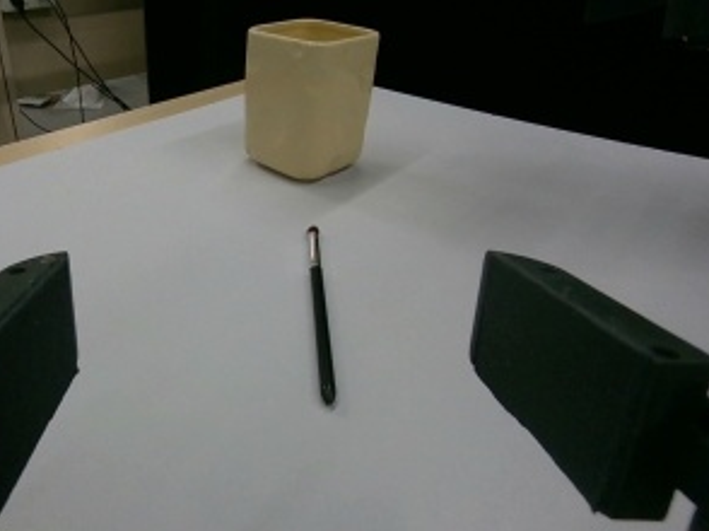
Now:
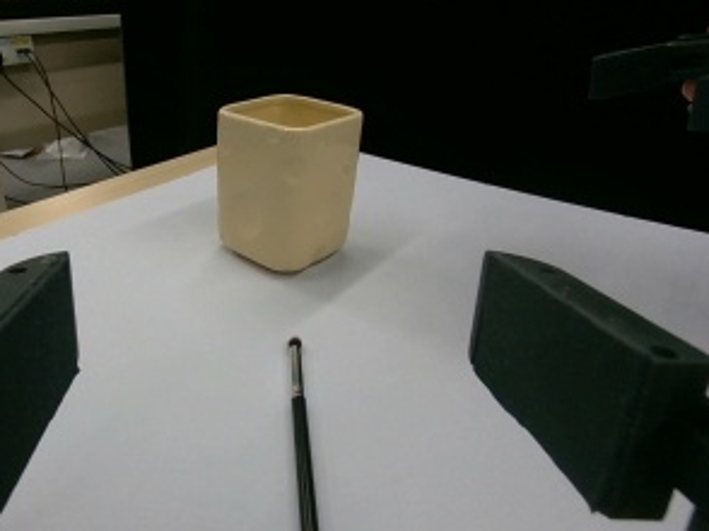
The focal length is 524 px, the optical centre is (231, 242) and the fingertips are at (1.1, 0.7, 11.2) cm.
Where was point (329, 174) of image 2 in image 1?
[347, 89]
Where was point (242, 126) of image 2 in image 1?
[269, 43]
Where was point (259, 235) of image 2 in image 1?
[282, 145]
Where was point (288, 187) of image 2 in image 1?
[310, 98]
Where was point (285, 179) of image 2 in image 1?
[308, 91]
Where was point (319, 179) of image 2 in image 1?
[339, 93]
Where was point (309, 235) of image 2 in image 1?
[328, 145]
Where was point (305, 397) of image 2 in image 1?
[322, 268]
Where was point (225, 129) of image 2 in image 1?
[253, 46]
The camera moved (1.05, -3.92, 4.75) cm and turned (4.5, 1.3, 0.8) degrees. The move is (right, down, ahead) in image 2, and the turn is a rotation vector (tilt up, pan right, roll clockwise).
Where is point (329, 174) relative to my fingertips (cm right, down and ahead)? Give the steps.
In image 1: (347, 89)
Lens distortion: small
With the camera's turn undone = (347, 89) rotated by (-4.5, -1.3, -0.8) degrees = (331, 132)
Shift in y = 132 − 174 = -42 px
Pixels from centre = 132 − 242 = -110 px
Depth = (focal length × move down − pixels from centre × move ahead) / shift = (524 × (-3.92) − (-110) × 4.75) / (-42) = (-2054.08 − (-522.5)) / (-42) = -1531.58 / (-42) = 36.5 cm
Right of the camera = (x − centre x) × depth / focal length = (329 − 231) × 36.5 / 524 = 6.8 cm
Down from the camera = (y − centre y) × depth / focal length = (174 − 242) × 36.5 / 524 = -4.7 cm
From the fingertips = (right, down, depth) − fingertips = (6.8, -4.7, 36.5) − (1.1, 0.7, 11.2) = (5.7, -5.4, 25.3) cm
If I closed now, would that point be between the fingertips? no
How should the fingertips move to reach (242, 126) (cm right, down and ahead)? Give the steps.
In image 1: (269, 43)
Lens distortion: small
With the camera's turn undone = (269, 43) rotated by (-4.5, -1.3, -0.8) degrees = (254, 89)
Shift in y = 89 − 126 = -37 px
Pixels from centre = 89 − 242 = -153 px
Depth = (focal length × move down − pixels from centre × move ahead) / shift = (524 × (-3.92) − (-153) × 4.75) / (-37) = (-2054.08 − (-726.75)) / (-37) = -1327.33 / (-37) = 35.9 cm
Right of the camera = (x − centre x) × depth / focal length = (242 − 231) × 35.9 / 524 = 0.8 cm
Down from the camera = (y − centre y) × depth / focal length = (126 − 242) × 35.9 / 524 = -7.9 cm
From the fingertips = (right, down, depth) − fingertips = (0.8, -7.9, 35.9) − (1.1, 0.7, 11.2) = (-0.3, -8.6, 24.7) cm
If I closed now, would that point be between the fingertips? no
